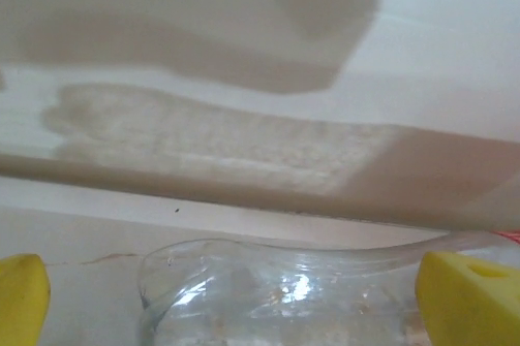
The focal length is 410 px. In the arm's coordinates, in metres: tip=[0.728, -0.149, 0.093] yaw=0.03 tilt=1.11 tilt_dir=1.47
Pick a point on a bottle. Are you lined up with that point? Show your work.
Bottle: at (241, 307)
Where the gripper would land if lowered straight down: (189, 325)
Offset right in the picture ≈ 0.019 m
Offset up in the picture ≈ 0.006 m
Picture right, in the arm's axes = (cos(yaw), sin(yaw)) = (cos(0.03), sin(0.03)) = (1.000, 0.030)
Picture up, in the arm's axes = (-sin(yaw), cos(yaw)) = (-0.030, 1.000)
Move = offset right × picture right + offset up × picture up = 0.019 × (1.000, 0.030) + 0.006 × (-0.030, 1.000) = (0.019, 0.007) m
New position = tip + move = (0.728, -0.149) + (0.019, 0.007) = (0.747, -0.142) m
Length of the move = √(0.019² + 0.007²) = 0.02025 m
Lined up (within 0.02 m)? 0.02025 ≥ 0.02, so no
